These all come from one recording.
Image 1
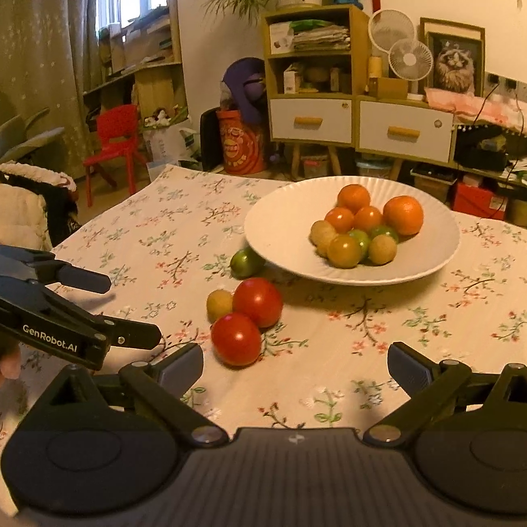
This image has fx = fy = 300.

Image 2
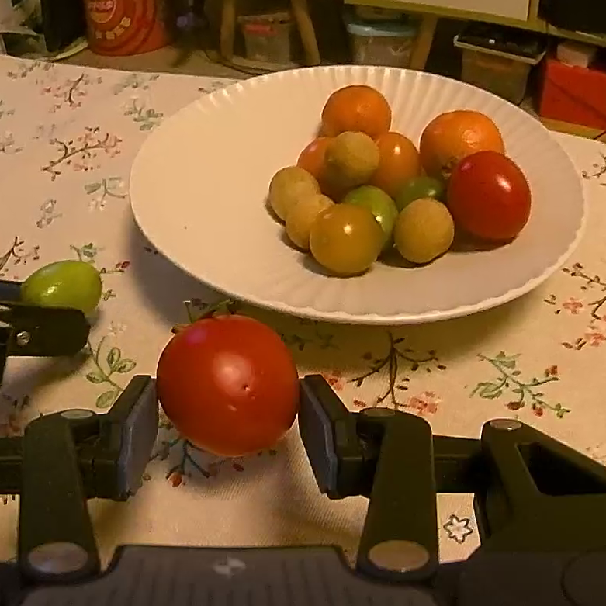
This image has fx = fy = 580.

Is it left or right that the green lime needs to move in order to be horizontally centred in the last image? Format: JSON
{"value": "right"}
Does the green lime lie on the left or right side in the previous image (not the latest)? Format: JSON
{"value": "right"}
